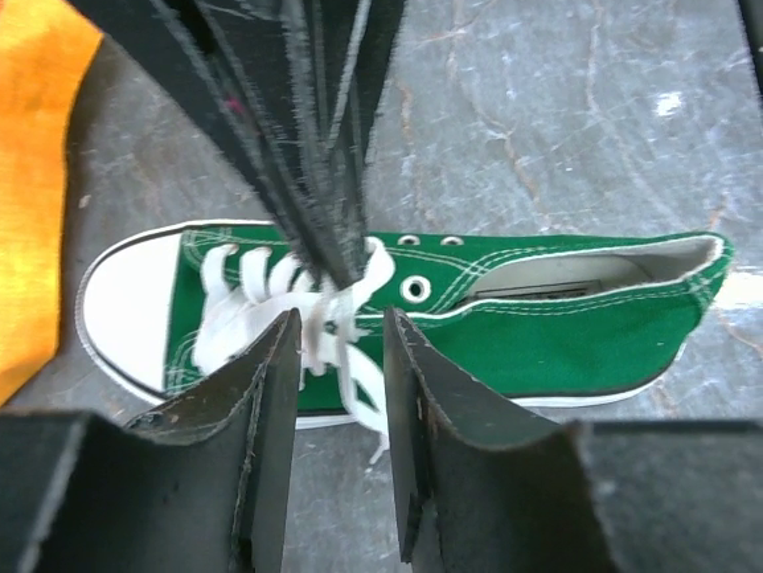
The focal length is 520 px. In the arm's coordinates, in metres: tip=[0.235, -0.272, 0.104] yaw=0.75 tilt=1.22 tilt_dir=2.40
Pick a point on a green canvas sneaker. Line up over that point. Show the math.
Green canvas sneaker: pixel (561, 320)
Spot straight below the gripper: (364, 340)
Gap right in the image: about 0.067 m
Gap up in the image: about 0.007 m
Image right, in the arm's axes = (cos(yaw), sin(yaw)) = (cos(0.75), sin(0.75)) = (0.732, 0.682)
Image up, in the arm's axes = (-sin(yaw), cos(yaw)) = (-0.682, 0.732)
Move = gap right * image right + gap up * image up = 0.067 * (0.732, 0.682) + 0.007 * (-0.682, 0.732) = (0.044, 0.051) m
Target = tip + move = (0.235, -0.272) + (0.044, 0.051) = (0.279, -0.221) m
Length of the move = sqrt(0.044^2 + 0.051^2) = 0.067 m
Lined up already (within 0.02 m)? 0.067 >= 0.02, so no
